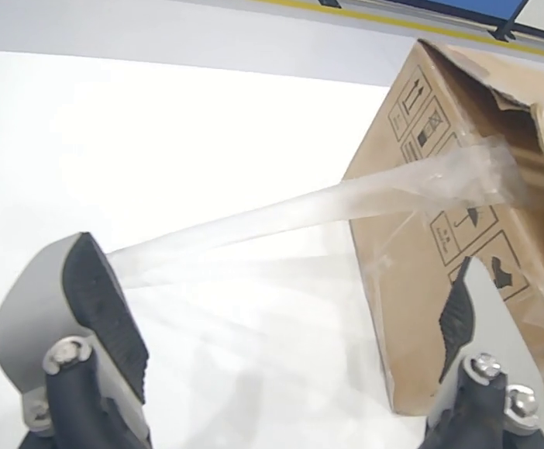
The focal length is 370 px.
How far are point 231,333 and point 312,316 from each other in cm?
6.9

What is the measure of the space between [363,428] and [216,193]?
0.234 m

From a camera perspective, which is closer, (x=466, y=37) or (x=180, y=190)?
(x=180, y=190)

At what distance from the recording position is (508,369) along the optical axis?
0.083m

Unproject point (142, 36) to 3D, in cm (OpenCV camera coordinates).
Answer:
(-56.6, -81.8, 164.1)

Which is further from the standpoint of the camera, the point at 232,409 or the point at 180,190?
the point at 180,190

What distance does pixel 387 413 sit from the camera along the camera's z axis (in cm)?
26.6

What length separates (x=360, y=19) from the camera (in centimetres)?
226.5

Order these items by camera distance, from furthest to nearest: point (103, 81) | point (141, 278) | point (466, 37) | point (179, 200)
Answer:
point (466, 37) → point (103, 81) → point (179, 200) → point (141, 278)

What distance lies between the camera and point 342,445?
246mm

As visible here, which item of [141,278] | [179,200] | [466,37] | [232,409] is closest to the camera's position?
[232,409]

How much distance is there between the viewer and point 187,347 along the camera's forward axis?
10.35 inches

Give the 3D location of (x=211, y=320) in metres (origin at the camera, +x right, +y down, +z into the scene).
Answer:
(-0.045, 0.073, 0.279)

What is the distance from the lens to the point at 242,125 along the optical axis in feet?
1.393

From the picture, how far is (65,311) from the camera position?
3.36 inches

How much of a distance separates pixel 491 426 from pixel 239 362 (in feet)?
0.706

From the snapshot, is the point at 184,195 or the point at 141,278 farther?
the point at 184,195

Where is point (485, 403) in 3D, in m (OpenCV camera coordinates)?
(0.045, 0.037, 0.073)

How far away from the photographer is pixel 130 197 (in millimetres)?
329

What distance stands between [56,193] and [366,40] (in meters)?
2.197

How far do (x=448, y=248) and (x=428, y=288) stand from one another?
1.27 inches

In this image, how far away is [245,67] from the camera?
5.545ft

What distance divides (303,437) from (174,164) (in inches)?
10.42
